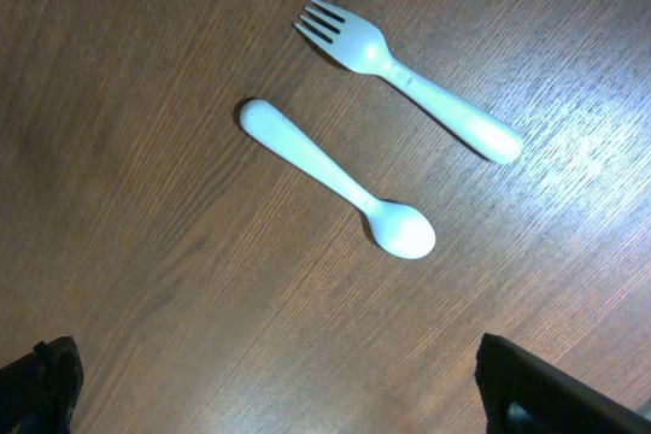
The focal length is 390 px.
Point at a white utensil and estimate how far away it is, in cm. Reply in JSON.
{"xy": [402, 229], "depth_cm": 25.9}
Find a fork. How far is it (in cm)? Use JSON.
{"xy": [351, 40], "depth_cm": 21.7}
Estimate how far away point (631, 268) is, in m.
0.277
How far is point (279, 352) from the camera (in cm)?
30.5
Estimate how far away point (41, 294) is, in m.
0.289
